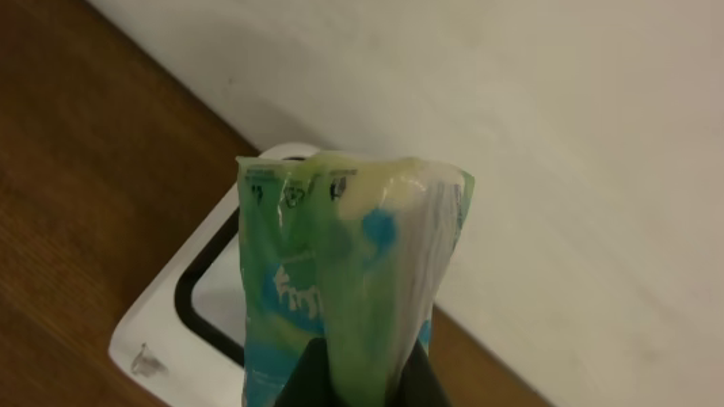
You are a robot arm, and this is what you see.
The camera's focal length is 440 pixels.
[request] Report the depth value at the point at x=503, y=56. Use millimetres. Write numbers in words.
[reply] One hundred seventy-four millimetres.
[request] Please tell me whether the point at x=594, y=122 or the point at x=39, y=40 is farther from the camera.
[reply] The point at x=39, y=40.
[request] is the camera less than 400 millimetres away from the point at x=453, y=323
[reply] Yes.
